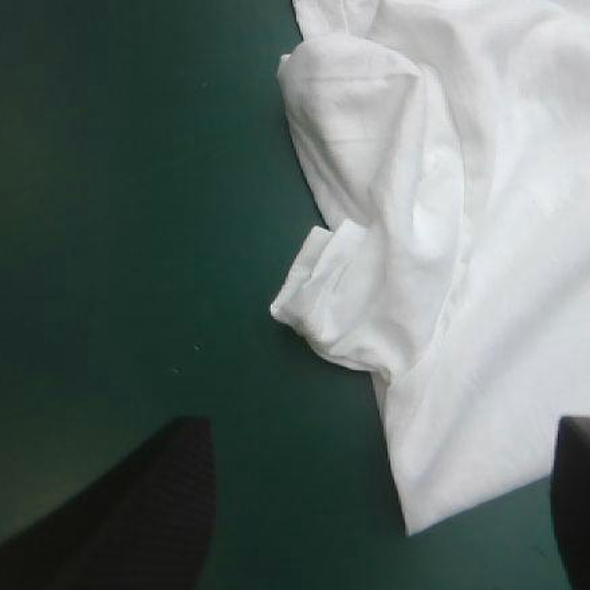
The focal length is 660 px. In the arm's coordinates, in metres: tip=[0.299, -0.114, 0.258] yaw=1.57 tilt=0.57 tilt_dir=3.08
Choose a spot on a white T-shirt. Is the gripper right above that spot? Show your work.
White T-shirt: pixel (565, 188)
Going straight down, the gripper lands at: (372, 441)
Offset right in the image: about 0.094 m
Offset up in the image: about 0.115 m
Image right, in the arm's axes = (cos(yaw), sin(yaw)) = (cos(1.57), sin(1.57)) = (0.001, 1.000)
Image up, in the arm's axes = (-sin(yaw), cos(yaw)) = (-1.000, 0.001)
Move = offset right * image right + offset up * image up = 0.094 * (0.001, 1.000) + 0.115 * (-1.000, 0.001) = (-0.115, 0.094) m
Goal = tip + move = (0.299, -0.114) + (-0.115, 0.094) = (0.184, -0.020) m
Distance to move = sqrt((-0.115)^2 + 0.094^2) = 0.149 m
Lined up (within 0.02 m)? 0.149 >= 0.02, so no
